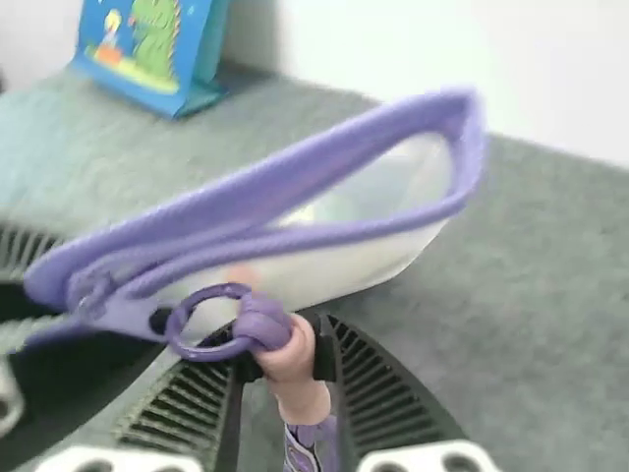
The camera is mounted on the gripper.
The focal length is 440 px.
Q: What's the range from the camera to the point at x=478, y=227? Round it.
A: 13 inches.
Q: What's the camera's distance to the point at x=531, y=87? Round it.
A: Close to 16 inches.
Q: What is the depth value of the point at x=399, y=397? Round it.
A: Maybe 4 inches.
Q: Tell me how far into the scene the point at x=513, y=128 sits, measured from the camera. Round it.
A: 17 inches or so.
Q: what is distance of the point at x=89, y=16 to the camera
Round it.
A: The point at x=89, y=16 sits about 20 inches away.
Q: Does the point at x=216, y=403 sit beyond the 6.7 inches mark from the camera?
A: nope
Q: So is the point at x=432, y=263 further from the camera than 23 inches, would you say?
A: nope
